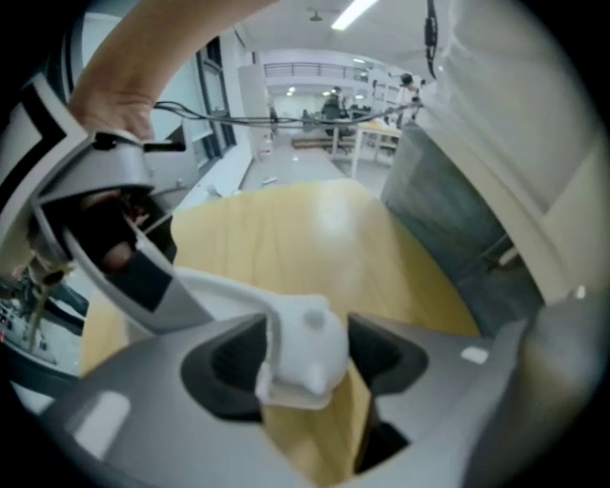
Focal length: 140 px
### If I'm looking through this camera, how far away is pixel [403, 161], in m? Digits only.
0.179

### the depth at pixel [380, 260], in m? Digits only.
0.169

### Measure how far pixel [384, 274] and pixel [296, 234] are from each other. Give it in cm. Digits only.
12.4

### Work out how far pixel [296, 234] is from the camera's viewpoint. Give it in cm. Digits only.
19.9

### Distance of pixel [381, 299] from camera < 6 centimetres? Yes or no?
no

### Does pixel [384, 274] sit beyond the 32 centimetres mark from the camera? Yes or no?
no

